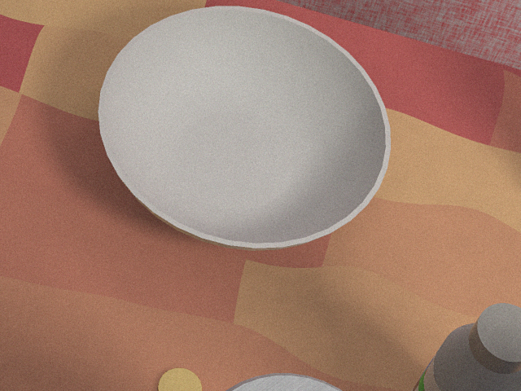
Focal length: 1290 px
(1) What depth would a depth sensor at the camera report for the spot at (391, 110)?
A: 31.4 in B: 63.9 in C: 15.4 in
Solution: A
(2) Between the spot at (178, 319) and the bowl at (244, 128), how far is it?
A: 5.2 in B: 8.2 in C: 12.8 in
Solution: A
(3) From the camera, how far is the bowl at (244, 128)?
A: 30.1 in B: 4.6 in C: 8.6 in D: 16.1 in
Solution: A
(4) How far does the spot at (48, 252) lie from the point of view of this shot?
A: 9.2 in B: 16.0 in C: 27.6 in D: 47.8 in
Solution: C
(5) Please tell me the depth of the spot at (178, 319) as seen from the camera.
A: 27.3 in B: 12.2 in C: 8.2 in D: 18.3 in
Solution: A
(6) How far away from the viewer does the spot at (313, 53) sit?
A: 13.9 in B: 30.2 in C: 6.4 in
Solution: B
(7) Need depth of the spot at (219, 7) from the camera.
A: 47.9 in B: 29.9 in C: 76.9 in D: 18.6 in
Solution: B
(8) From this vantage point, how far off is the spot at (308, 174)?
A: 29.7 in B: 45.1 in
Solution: A
